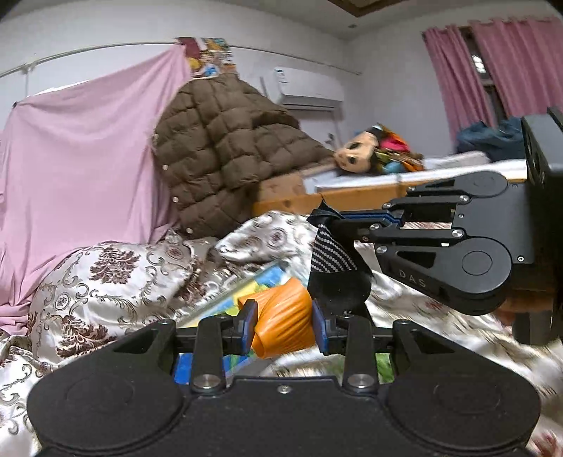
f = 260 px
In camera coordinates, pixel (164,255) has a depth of 77.3 centimetres.
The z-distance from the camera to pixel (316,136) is 207.4 centimetres.
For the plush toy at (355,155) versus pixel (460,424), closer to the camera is pixel (460,424).
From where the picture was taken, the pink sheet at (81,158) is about 87.0 centimetres away.
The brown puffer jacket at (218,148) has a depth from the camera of 89.1 centimetres.
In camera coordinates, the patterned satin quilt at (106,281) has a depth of 61.9 centimetres.
